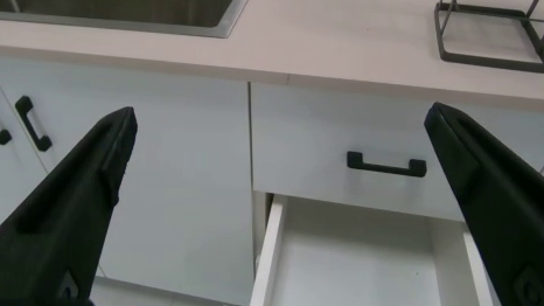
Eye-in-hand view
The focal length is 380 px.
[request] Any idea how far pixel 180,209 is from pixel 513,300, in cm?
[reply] 63.1 centimeters
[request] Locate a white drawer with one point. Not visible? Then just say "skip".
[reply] 363,265
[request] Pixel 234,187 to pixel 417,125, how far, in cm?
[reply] 29.0 centimeters
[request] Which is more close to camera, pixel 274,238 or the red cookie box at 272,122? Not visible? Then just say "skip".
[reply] skip
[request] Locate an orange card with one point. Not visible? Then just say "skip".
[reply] skip
